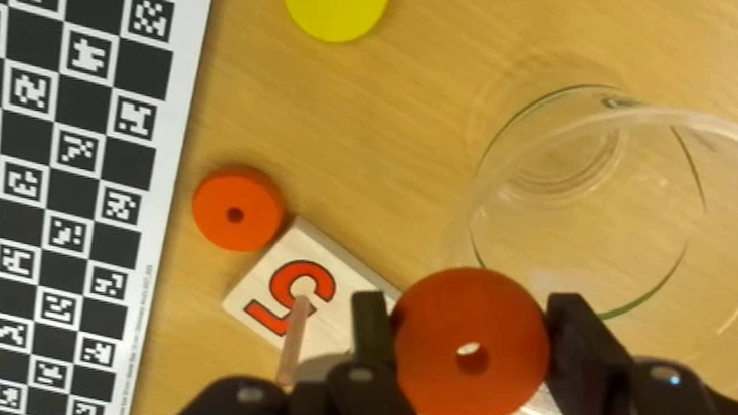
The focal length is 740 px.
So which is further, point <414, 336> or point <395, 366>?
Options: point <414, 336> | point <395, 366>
point <414, 336>
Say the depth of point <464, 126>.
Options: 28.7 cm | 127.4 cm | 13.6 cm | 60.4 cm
28.7 cm
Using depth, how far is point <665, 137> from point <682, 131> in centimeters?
0.6 cm
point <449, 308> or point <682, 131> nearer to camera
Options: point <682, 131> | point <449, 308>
point <449, 308>
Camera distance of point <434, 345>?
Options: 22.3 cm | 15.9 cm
15.9 cm
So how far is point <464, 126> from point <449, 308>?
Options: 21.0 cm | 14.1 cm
14.1 cm
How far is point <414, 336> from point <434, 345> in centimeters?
0.5 cm
